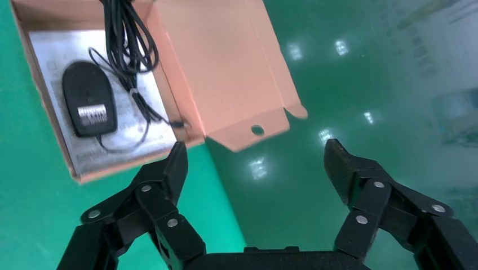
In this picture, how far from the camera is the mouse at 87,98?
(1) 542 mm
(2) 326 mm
2
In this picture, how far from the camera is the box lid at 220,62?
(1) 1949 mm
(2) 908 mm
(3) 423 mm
3
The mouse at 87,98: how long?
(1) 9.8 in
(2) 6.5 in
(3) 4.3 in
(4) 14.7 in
3
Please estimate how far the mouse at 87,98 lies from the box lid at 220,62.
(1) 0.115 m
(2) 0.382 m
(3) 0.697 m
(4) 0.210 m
4
